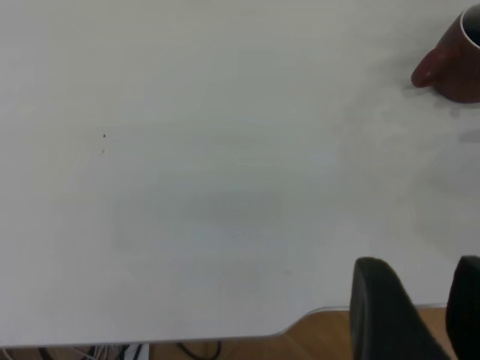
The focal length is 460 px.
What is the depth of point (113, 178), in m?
0.527
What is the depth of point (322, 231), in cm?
50.3
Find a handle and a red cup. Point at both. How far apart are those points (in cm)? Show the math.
Handle: pixel (425, 74), depth: about 54.4 cm
Red cup: pixel (448, 69), depth: about 53.7 cm
Offset across the image: about 2.5 cm
Depth offset = 54.4 - 53.7 = 0.7 cm
Distance = sqrt(offset across the image^2 + depth offset^2) = sqrt(2.5^2 + 0.7^2) = 2.6 cm
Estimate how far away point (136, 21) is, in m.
0.629
